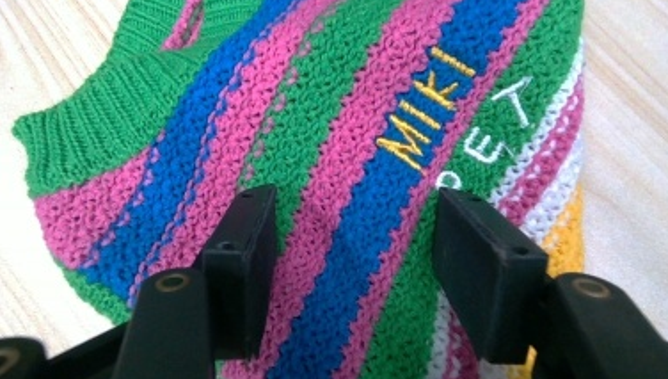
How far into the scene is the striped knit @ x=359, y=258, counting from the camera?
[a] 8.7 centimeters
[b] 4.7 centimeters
a
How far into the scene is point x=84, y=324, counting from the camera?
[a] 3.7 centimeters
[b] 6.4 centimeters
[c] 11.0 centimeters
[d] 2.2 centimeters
c
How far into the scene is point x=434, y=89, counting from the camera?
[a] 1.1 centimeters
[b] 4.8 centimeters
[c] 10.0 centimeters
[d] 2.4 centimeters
c
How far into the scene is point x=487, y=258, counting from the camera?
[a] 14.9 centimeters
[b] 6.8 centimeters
b
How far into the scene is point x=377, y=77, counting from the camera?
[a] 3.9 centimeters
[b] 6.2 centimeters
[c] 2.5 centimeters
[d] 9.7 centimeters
d
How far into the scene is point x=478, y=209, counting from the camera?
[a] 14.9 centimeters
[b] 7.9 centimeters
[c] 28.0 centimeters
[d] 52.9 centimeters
b
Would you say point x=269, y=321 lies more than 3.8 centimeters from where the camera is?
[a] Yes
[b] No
a
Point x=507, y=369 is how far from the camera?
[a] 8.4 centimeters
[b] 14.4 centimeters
a
